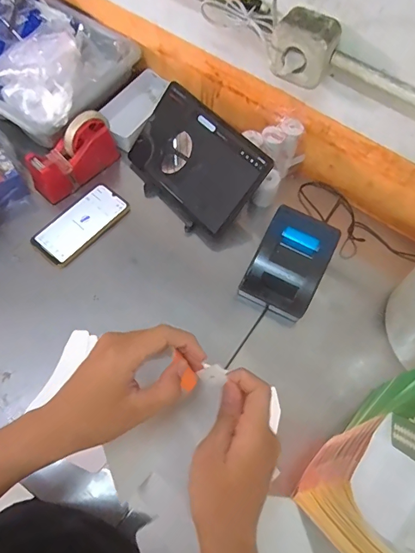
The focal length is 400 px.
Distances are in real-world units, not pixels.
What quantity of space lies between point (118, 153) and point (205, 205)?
22.3 centimetres

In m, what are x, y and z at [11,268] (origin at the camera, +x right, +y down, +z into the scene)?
(-0.331, -0.013, 0.684)

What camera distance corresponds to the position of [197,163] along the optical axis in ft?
2.28

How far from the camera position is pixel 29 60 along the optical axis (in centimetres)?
69.3

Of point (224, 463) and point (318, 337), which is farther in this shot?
point (318, 337)

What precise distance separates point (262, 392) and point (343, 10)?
0.51m

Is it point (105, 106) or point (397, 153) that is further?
point (105, 106)

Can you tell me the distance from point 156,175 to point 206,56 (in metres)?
0.23

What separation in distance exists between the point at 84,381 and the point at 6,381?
13.92 inches

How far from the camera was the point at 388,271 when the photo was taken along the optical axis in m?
0.71

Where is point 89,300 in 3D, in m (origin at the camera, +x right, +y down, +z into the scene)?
(-0.190, 0.038, 0.650)

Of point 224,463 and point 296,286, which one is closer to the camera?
point 224,463

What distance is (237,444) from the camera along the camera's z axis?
330mm

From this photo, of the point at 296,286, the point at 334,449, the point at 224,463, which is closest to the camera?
the point at 224,463

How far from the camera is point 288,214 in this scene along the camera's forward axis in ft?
2.12

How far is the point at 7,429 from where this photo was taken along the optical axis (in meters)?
0.34

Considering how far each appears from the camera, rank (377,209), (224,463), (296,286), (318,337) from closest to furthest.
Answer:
(224,463), (296,286), (377,209), (318,337)

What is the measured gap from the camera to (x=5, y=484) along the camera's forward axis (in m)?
0.33

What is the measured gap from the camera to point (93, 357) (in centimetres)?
34.1

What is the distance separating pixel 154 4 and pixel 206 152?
293 millimetres

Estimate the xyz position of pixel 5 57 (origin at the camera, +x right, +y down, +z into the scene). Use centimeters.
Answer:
(-36.4, -39.4, 72.8)

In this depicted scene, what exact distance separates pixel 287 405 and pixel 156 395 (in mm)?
576

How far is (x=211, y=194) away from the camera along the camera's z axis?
0.69 m
